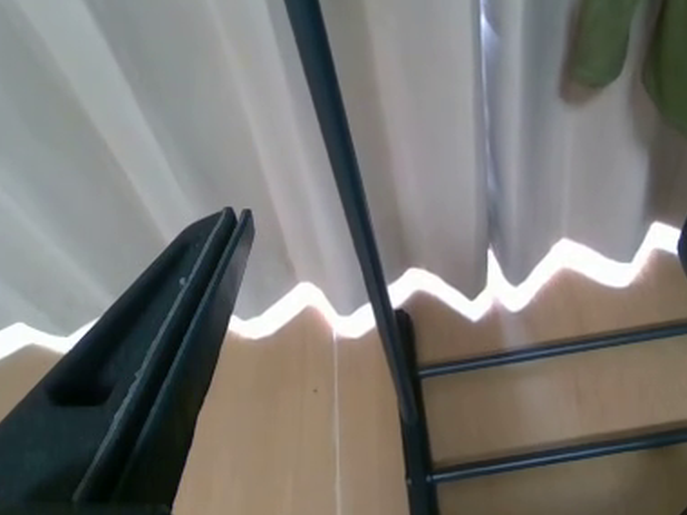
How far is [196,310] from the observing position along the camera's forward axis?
151mm

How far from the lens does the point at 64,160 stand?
77.9cm

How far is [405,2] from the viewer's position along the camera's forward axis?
24.65 inches

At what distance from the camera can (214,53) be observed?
65.6cm

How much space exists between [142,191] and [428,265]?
1.481 ft

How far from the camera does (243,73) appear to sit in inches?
26.28

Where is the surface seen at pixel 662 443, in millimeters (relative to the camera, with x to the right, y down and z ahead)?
(446, 261, 778)

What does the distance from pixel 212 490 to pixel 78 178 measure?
48.1 centimetres

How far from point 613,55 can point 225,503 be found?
0.79 m

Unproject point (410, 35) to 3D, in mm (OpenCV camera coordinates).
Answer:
(76, -251, 655)

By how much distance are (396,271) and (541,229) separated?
0.25 meters

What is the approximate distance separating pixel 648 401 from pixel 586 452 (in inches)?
4.85

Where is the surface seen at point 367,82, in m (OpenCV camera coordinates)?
(0.030, -0.215, 0.720)

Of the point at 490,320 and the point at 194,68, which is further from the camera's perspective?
the point at 490,320

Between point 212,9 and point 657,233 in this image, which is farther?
point 657,233

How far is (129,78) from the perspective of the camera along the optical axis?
66.1 cm

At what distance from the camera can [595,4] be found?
0.55 metres

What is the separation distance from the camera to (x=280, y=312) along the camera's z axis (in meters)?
1.05

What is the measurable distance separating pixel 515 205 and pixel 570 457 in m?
0.37

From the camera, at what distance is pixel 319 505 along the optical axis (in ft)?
2.80

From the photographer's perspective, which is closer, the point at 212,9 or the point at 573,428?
the point at 212,9
